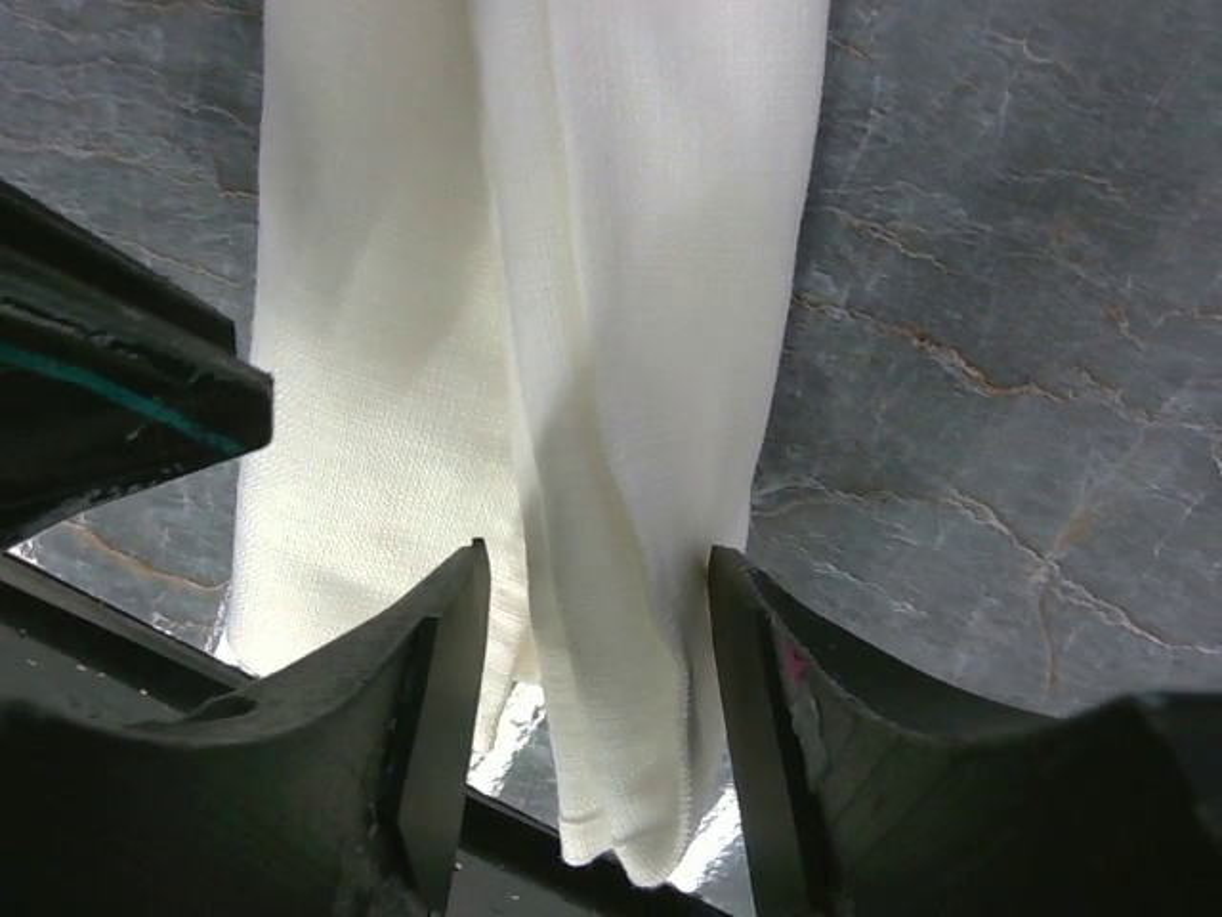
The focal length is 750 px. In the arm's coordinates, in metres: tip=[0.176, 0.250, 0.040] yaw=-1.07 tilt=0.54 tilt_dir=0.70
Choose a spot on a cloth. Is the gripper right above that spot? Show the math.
Cloth: pixel (531, 201)
Going straight down, the gripper lands at: (597, 564)
Error right in the picture ≈ -0.010 m
Error up in the picture ≈ 0.068 m
Picture right, in the arm's axes = (cos(yaw), sin(yaw)) = (cos(-1.07), sin(-1.07)) = (0.480, -0.877)
Picture up, in the arm's axes = (-sin(yaw), cos(yaw)) = (0.877, 0.480)
Move = error right × picture right + error up × picture up = -0.010 × (0.480, -0.877) + 0.068 × (0.877, 0.480) = (0.055, 0.041) m
Goal = tip + move = (0.176, 0.250) + (0.055, 0.041) = (0.231, 0.291) m
Distance to move = √(0.055² + 0.041²) = 0.069 m
Lined up (within 0.02 m)? 0.069 ≥ 0.02, so no
